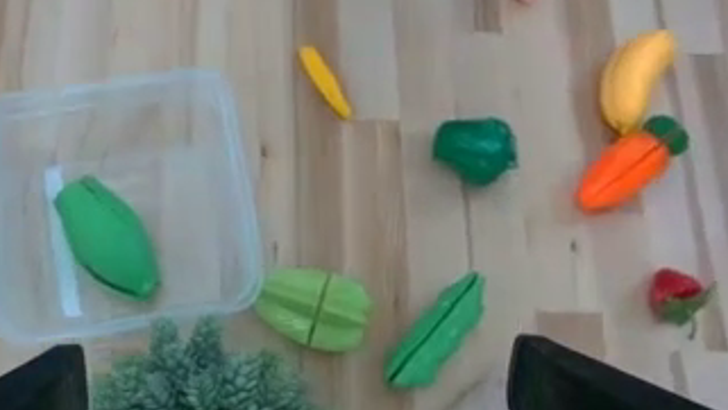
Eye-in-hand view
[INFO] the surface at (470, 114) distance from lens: 59 centimeters
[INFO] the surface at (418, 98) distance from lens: 59 centimeters
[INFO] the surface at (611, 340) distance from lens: 54 centimeters
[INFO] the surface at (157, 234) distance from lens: 50 centimeters
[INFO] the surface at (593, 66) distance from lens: 63 centimeters
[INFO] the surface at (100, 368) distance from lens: 46 centimeters
